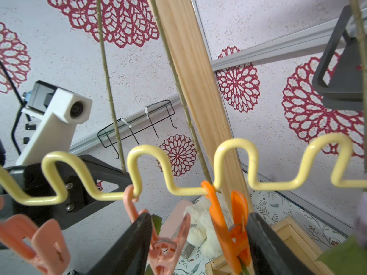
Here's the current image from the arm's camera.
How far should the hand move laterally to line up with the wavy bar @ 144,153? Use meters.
0.028 meters left
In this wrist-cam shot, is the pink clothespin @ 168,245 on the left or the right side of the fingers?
Left
